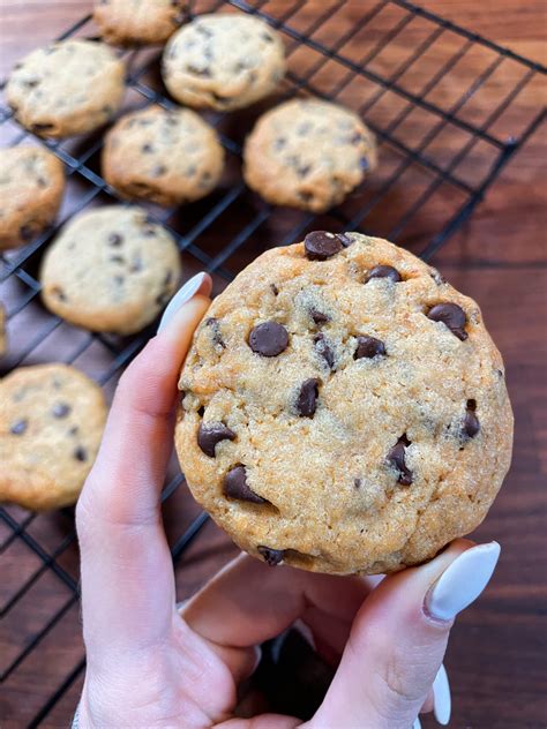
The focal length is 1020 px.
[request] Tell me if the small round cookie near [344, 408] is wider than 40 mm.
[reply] Yes
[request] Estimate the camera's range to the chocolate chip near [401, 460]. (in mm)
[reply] 188
